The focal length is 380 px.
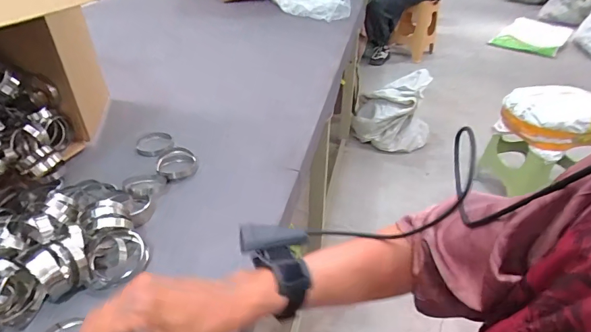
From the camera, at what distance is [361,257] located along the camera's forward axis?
39.4cm

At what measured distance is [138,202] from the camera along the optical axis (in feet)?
2.063

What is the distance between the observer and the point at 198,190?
672 mm

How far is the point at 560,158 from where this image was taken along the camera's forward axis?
4.909 ft

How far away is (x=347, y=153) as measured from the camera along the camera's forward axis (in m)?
1.987

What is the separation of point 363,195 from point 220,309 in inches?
57.52

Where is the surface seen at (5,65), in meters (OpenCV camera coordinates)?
(-0.535, -0.185, 0.693)

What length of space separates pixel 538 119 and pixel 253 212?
1.298 metres

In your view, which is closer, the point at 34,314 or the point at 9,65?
the point at 34,314

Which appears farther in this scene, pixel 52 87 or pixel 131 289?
pixel 52 87

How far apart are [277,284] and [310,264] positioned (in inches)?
1.64

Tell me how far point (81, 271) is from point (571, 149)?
169.1 cm

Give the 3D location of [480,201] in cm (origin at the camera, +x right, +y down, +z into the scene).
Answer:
(19.0, 3.6, 38.7)

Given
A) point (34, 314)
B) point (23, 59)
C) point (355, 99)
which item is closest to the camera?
point (34, 314)

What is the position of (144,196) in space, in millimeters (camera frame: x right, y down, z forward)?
(-247, 50, 614)

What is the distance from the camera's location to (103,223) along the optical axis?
0.502m

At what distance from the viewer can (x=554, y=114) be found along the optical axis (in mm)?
1436

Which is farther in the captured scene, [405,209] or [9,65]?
[405,209]

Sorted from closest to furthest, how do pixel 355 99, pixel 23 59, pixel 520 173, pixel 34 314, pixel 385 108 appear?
pixel 34 314 → pixel 23 59 → pixel 520 173 → pixel 385 108 → pixel 355 99

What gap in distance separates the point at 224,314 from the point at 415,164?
6.085 feet

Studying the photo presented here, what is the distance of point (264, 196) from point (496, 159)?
1.295m

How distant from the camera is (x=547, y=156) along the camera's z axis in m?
1.491
